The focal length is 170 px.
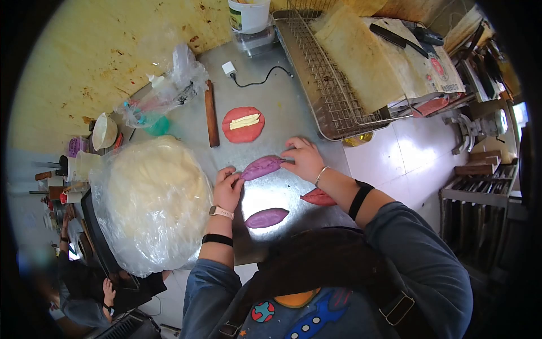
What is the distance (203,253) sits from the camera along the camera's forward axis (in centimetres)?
34.6

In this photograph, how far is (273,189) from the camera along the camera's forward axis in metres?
0.491

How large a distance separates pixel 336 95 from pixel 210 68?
0.465m

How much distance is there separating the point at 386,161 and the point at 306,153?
1.222 m

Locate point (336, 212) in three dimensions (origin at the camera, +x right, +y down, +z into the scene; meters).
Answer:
(0.197, 0.135, 0.470)

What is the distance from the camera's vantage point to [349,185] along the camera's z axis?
1.129ft

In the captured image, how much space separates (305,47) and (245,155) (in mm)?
418

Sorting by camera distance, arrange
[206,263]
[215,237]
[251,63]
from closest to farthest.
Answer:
1. [206,263]
2. [215,237]
3. [251,63]

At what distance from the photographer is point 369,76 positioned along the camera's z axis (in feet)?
1.386

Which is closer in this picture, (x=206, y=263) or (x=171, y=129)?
(x=206, y=263)

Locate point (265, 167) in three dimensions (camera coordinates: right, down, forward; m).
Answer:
(-0.009, 0.003, 0.461)

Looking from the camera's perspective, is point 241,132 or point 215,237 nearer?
point 215,237

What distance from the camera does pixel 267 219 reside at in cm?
46.9

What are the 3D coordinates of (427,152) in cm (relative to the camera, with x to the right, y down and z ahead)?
(167.3, -14.7, 124.0)

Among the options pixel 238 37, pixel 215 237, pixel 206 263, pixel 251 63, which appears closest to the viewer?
pixel 206 263

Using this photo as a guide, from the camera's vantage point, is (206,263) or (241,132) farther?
(241,132)

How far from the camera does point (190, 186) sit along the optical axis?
479 millimetres

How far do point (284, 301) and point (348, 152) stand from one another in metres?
1.267

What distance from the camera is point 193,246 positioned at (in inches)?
16.75

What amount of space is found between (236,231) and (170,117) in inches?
20.06

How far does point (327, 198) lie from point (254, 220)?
0.210 m

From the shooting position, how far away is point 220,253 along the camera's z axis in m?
0.345

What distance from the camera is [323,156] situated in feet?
1.592
